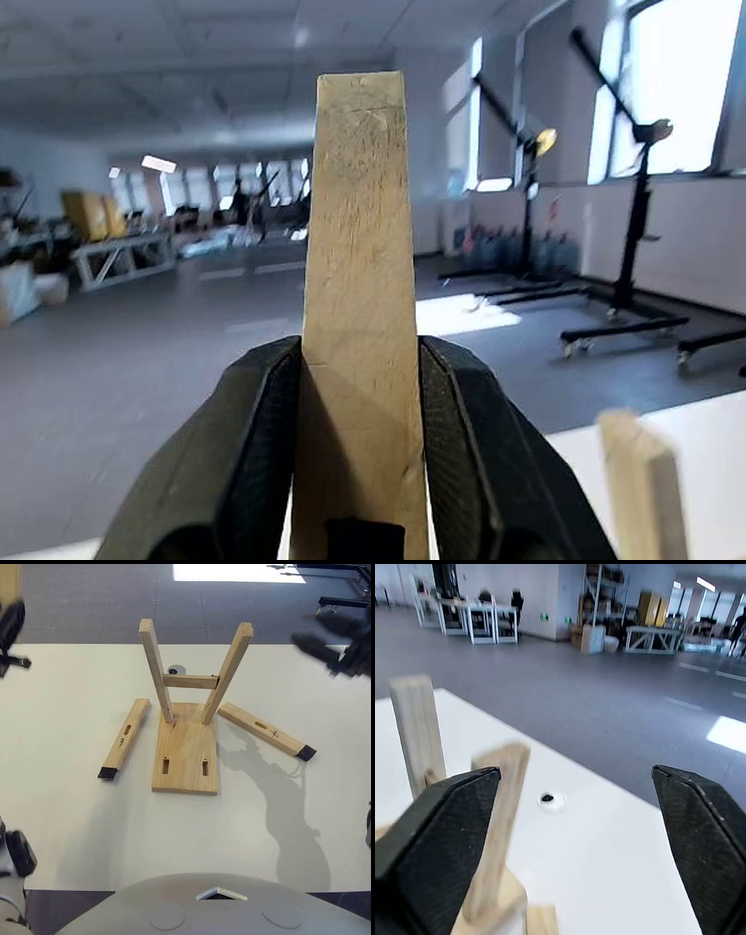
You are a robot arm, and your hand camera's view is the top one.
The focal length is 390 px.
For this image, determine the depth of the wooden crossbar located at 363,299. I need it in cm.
About 9.8 cm
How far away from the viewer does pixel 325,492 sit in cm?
About 7.7 cm
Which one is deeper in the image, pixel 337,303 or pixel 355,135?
Pixel 355,135
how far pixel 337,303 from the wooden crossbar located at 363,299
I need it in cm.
About 0.7 cm
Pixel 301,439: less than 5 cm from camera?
No
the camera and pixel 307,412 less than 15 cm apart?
Yes
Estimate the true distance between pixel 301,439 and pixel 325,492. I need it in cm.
About 1.2 cm
